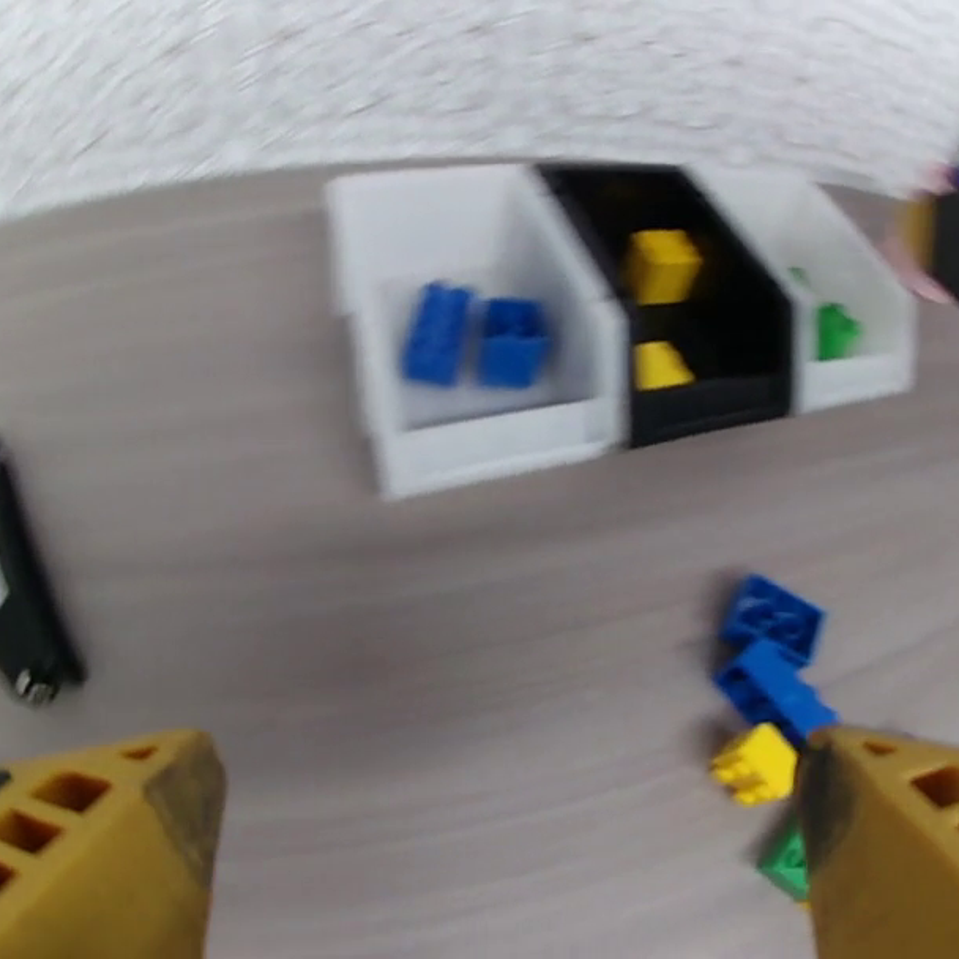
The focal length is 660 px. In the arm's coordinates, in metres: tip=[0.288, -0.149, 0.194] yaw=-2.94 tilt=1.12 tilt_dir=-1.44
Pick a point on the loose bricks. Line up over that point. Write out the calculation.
Loose bricks: at (775, 617)
Going straight down, the gripper lands at: (429, 838)
Error right in the image ~ 0.163 m
Error up in the image ~ 0.098 m
Image right, in the arm's axes = (cos(yaw), sin(yaw)) = (cos(-2.94), sin(-2.94)) = (-0.980, -0.200)
Image up, in the arm's axes = (-sin(yaw), cos(yaw)) = (0.200, -0.980)
Move = error right * image right + error up * image up = 0.163 * (-0.980, -0.200) + 0.098 * (0.200, -0.980) = (-0.140, -0.129) m
New position = tip + move = (0.288, -0.149) + (-0.140, -0.129) = (0.148, -0.278) m
Length of the move = sqrt((-0.140)**2 + (-0.129)**2) = 0.190 m
Lined up before moving (within 0.02 m)? 0.190 >= 0.02, so no
